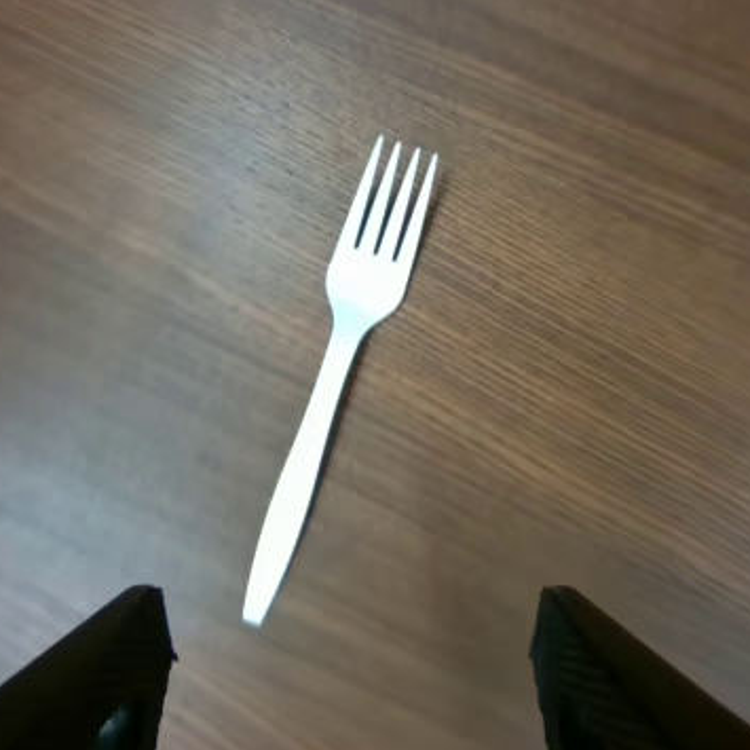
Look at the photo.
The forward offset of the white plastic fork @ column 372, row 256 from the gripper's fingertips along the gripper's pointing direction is 16.3 cm.
